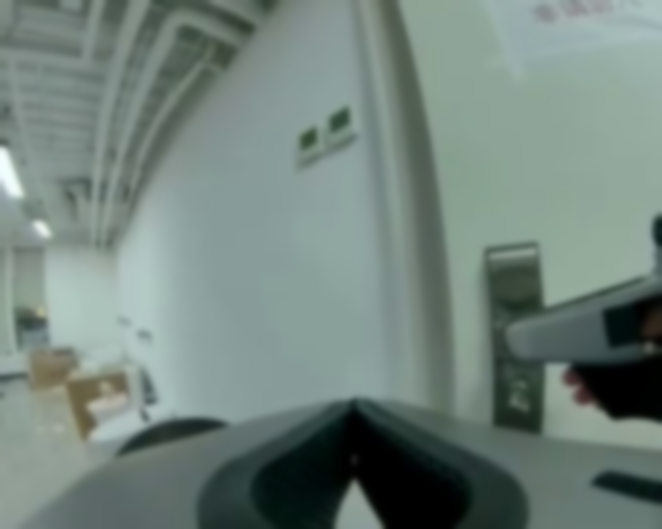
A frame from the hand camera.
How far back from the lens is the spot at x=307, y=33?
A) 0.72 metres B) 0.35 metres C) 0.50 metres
A) 0.72 metres
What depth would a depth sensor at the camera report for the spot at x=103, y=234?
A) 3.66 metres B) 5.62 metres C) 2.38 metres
A) 3.66 metres
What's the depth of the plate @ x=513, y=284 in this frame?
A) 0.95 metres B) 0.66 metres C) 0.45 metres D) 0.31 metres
D) 0.31 metres
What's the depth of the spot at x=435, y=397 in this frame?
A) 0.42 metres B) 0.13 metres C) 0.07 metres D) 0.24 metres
A) 0.42 metres
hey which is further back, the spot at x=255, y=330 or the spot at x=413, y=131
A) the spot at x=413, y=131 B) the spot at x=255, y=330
B) the spot at x=255, y=330
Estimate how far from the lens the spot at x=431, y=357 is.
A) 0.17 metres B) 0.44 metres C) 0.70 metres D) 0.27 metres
B) 0.44 metres
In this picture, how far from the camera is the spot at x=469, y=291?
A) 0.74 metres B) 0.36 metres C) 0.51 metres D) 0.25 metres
B) 0.36 metres
